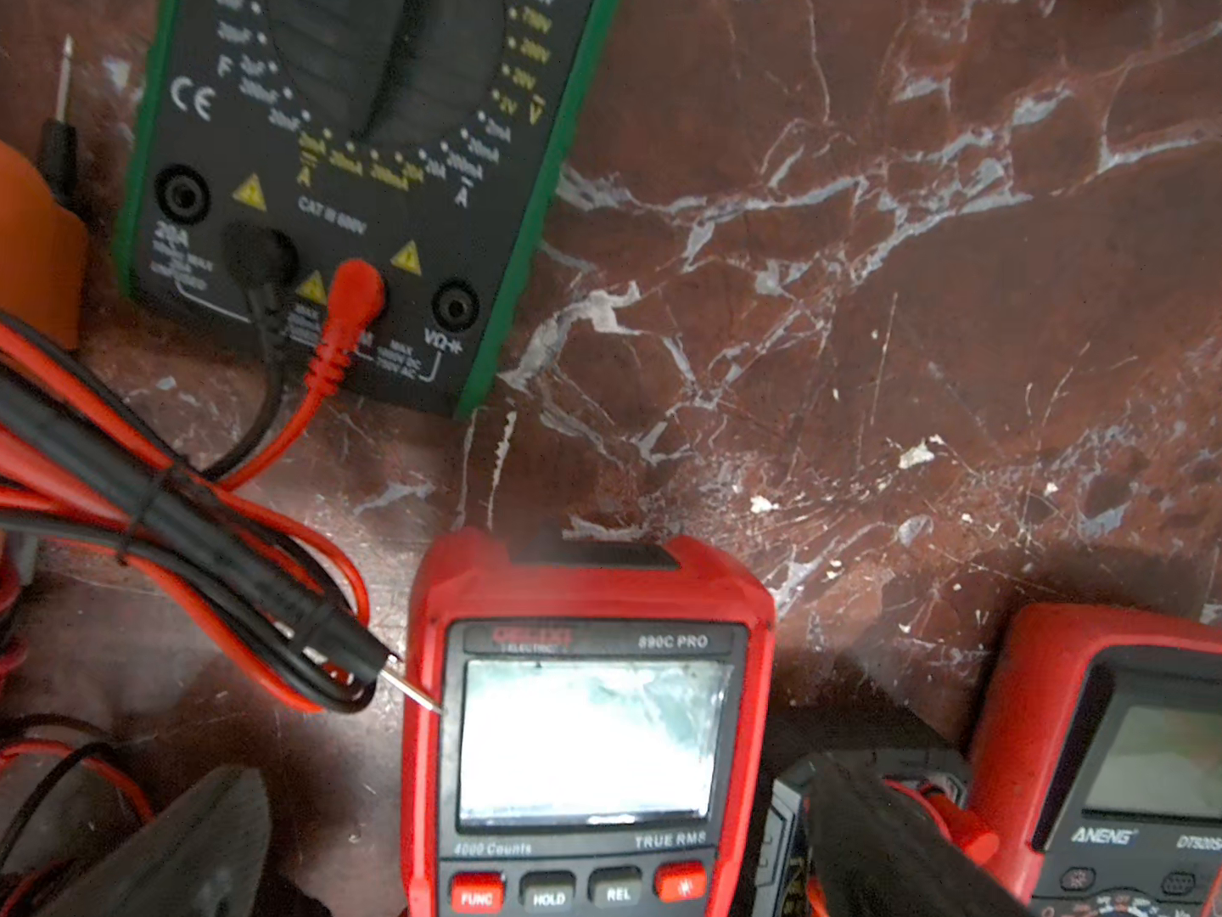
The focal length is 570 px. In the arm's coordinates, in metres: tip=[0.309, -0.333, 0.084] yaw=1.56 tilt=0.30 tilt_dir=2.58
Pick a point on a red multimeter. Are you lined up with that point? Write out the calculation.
Red multimeter: at (592, 655)
Where the gripper would land: (517, 704)
Offset right in the picture: about 0.016 m
Offset up in the picture: about 0.009 m
Picture right, in the arm's axes = (cos(yaw), sin(yaw)) = (cos(1.56), sin(1.56)) = (0.011, 1.000)
Picture up, in the arm's axes = (-sin(yaw), cos(yaw)) = (-1.000, 0.011)
Move = offset right * picture right + offset up * picture up = 0.016 * (0.011, 1.000) + 0.009 * (-1.000, 0.011) = (-0.009, 0.016) m
New position = tip + move = (0.309, -0.333) + (-0.009, 0.016) = (0.300, -0.317) m
Length of the move = sqrt((-0.009)^2 + 0.016^2) = 0.018 m
Lined up (within 0.02 m)? 0.018 < 0.02, so yes
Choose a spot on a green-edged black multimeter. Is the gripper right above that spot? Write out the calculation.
Green-edged black multimeter: at (361, 104)
Where the gripper would land: (517, 704)
Offset right in the picture: about -0.026 m
Offset up in the picture: about 0.110 m
Picture right, in the arm's axes = (cos(yaw), sin(yaw)) = (cos(1.56), sin(1.56)) = (0.011, 1.000)
Picture up, in the arm's axes = (-sin(yaw), cos(yaw)) = (-1.000, 0.011)
Move = offset right * picture right + offset up * picture up = -0.026 * (0.011, 1.000) + 0.110 * (-1.000, 0.011) = (-0.110, -0.025) m
New position = tip + move = (0.309, -0.333) + (-0.110, -0.025) = (0.199, -0.358) m
Length of the move = sqrt((-0.110)^2 + (-0.025)^2) = 0.113 m
Lined up (within 0.02 m)? 0.113 >= 0.02, so no
